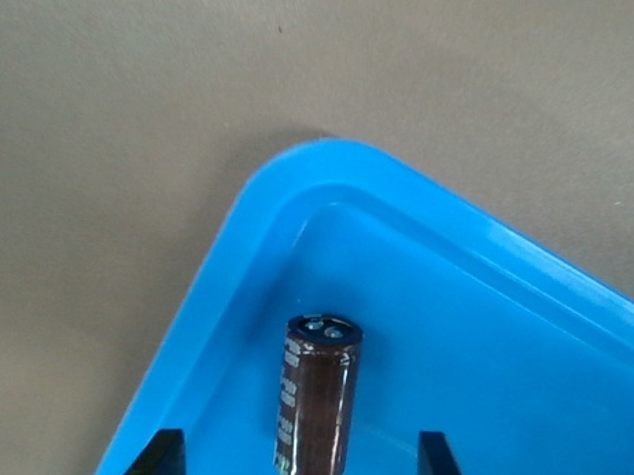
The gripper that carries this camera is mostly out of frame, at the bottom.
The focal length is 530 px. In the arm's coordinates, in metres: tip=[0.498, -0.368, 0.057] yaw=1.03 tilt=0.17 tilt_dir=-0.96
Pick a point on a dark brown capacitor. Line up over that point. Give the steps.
Dark brown capacitor: pixel (317, 397)
Where the gripper would land: (312, 415)
Error right in the picture ≈ 0.003 m
Error up in the picture ≈ 0.007 m
Picture right, in the arm's axes = (cos(yaw), sin(yaw)) = (cos(1.03), sin(1.03)) = (0.515, 0.857)
Picture up, in the arm's axes = (-sin(yaw), cos(yaw)) = (-0.857, 0.515)
Move = error right × picture right + error up × picture up = 0.003 × (0.515, 0.857) + 0.007 × (-0.857, 0.515) = (-0.004, 0.006) m
Target = tip + move = (0.498, -0.368) + (-0.004, 0.006) = (0.494, -0.362) m
Length of the move = √((-0.004)² + 0.006²) = 0.007 m
Lined up to begin with (within 0.02 m)? 0.007 < 0.02, so yes
